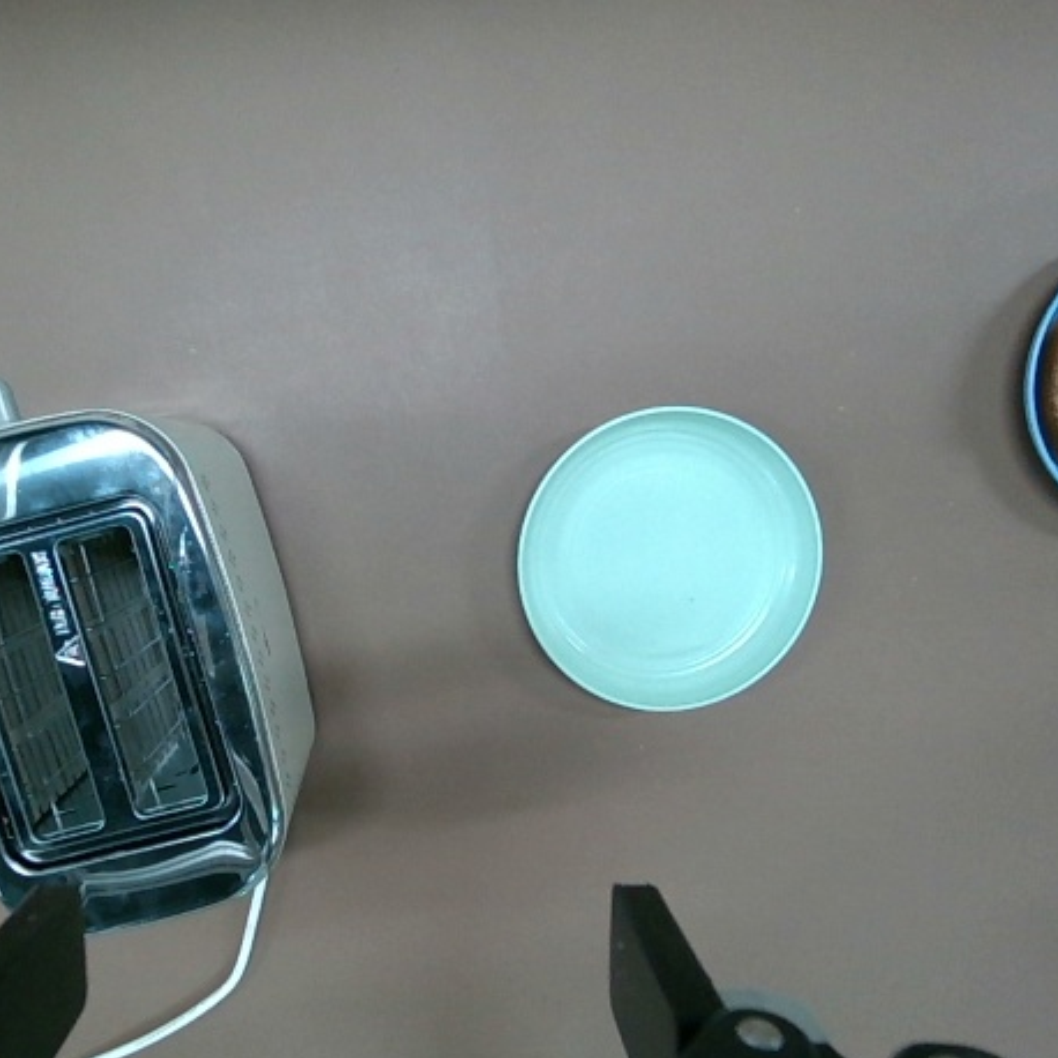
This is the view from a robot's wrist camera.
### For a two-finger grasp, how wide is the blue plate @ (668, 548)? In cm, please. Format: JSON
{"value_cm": 19.7}

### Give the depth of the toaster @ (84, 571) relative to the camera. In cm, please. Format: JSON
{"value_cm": 42.2}

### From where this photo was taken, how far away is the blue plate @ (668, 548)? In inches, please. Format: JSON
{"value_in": 23.3}

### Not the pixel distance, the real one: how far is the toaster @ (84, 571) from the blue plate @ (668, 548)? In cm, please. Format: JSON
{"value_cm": 36.7}

